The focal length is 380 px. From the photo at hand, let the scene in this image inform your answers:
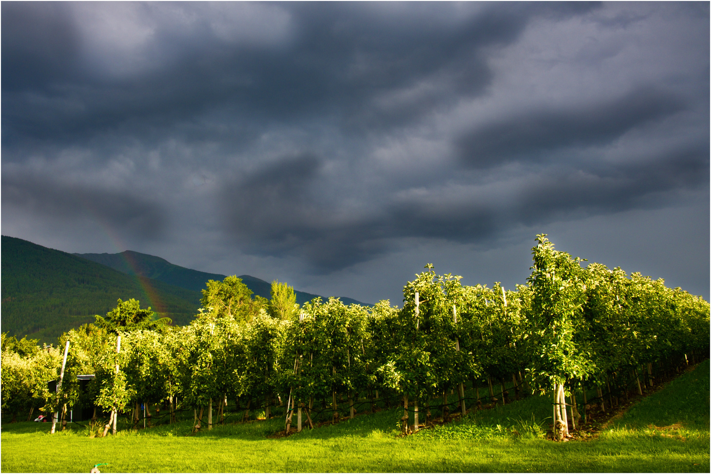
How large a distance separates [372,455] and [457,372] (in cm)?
932

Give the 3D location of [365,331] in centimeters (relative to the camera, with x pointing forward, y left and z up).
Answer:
(3762, -97, -931)

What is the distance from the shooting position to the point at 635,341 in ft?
86.1

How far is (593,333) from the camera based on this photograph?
25484 millimetres

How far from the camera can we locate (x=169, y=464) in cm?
2098

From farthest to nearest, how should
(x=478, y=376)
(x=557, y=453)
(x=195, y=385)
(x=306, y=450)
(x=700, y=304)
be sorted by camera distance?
(x=700, y=304) → (x=195, y=385) → (x=478, y=376) → (x=306, y=450) → (x=557, y=453)

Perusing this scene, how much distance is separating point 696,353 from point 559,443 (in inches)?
1829

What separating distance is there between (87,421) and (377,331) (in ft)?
139

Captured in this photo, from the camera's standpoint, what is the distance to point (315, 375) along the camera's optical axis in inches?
1158

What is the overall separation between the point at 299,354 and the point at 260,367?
24.8ft

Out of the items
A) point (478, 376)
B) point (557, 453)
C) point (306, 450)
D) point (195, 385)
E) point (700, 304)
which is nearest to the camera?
point (557, 453)

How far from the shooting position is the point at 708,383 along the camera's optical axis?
1202 inches

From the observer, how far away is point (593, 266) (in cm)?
2931

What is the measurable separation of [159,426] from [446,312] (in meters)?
31.4

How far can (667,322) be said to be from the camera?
3412 centimetres

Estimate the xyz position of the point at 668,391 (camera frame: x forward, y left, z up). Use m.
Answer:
(30.98, -25.38, -12.50)

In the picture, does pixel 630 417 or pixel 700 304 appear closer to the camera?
pixel 630 417

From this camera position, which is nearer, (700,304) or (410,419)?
(410,419)

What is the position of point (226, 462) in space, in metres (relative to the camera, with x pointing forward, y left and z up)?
(20.78, 7.03, -12.25)

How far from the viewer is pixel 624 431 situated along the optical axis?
20.3m

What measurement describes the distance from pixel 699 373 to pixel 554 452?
3042cm

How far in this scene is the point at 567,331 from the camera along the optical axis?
21.5m
